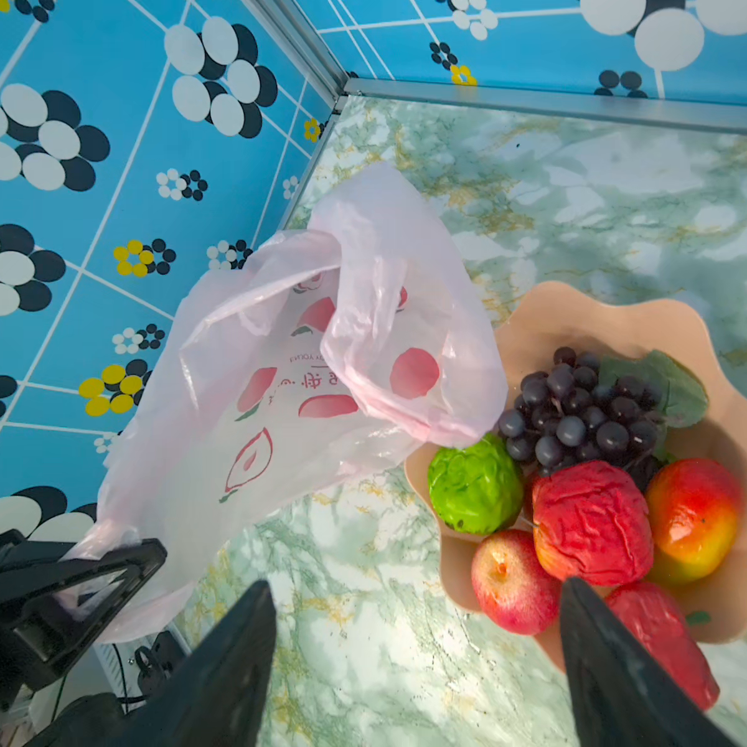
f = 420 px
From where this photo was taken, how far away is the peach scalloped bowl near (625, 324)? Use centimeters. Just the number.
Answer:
31.6
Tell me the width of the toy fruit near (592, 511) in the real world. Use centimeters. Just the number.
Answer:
6.1
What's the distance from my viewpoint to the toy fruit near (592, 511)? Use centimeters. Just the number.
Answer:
23.3
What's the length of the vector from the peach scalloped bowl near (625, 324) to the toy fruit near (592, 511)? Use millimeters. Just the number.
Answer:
146
